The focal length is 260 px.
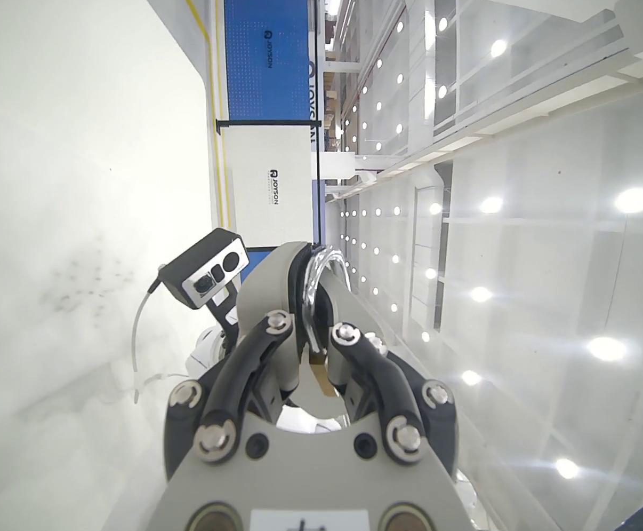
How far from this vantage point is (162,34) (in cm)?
34.0

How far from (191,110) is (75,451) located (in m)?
0.52

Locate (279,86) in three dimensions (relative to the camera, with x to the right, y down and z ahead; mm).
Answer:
(-447, -1912, 2681)

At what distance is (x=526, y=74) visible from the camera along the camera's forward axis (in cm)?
316.7

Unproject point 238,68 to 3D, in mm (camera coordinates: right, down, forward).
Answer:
(-879, -2075, 2611)

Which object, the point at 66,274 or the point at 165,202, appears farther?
the point at 165,202

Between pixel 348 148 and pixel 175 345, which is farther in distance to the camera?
pixel 348 148

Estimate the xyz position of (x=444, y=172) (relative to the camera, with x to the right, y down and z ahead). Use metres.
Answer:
(2.278, -1.729, 4.728)

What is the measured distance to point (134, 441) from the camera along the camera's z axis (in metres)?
0.29

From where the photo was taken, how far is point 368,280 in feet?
23.10

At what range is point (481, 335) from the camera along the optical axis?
4.10 meters

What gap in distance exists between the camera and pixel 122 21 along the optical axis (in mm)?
252

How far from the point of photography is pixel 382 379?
74 mm

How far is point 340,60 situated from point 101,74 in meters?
6.61

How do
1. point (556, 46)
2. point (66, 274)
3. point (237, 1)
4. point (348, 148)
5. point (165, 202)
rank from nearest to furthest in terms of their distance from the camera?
1. point (66, 274)
2. point (165, 202)
3. point (237, 1)
4. point (556, 46)
5. point (348, 148)

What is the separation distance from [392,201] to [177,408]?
20.840 ft

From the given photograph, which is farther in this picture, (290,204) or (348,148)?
(348,148)

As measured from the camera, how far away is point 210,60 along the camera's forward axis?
8.022 feet

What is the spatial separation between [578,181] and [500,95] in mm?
1604

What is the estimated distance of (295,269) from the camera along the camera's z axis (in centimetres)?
11.3

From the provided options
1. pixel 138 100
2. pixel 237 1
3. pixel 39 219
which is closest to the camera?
pixel 39 219

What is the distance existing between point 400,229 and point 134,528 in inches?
236.10

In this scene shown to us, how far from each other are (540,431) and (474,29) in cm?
581.8
